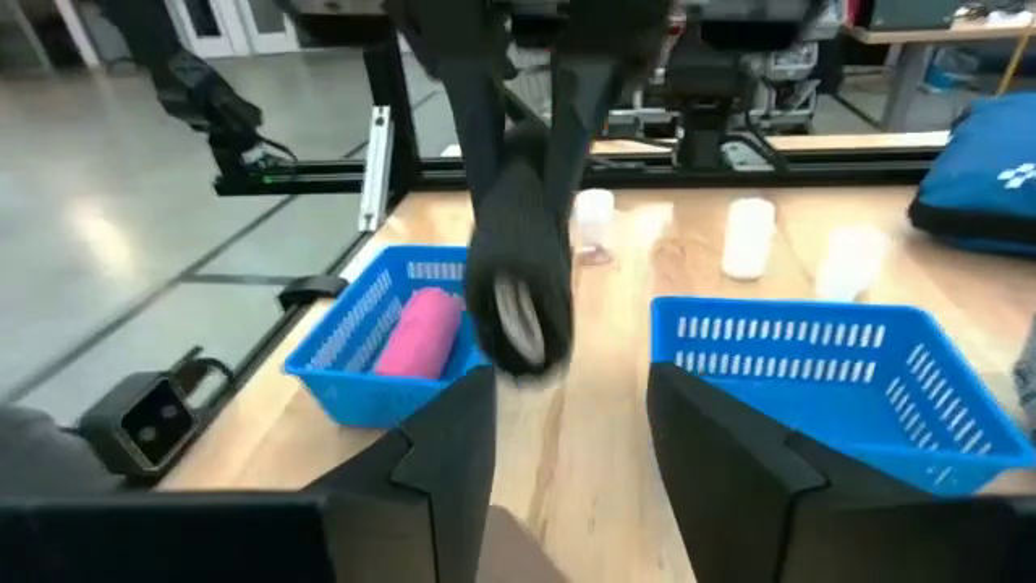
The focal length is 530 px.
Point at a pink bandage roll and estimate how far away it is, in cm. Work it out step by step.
Pixel: (418, 345)
Opposite edges: (397, 325), (449, 351)
Apparent span = √((449 − 397)² + (351 − 325)²) = 58 px
True span ≈ 3.9 cm
Distance from the camera = focal length × true span / apparent span = 530 × 3.9 / 58 = 35.6 cm
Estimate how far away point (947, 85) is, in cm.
277.3
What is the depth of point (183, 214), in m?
2.89
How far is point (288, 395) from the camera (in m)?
0.36
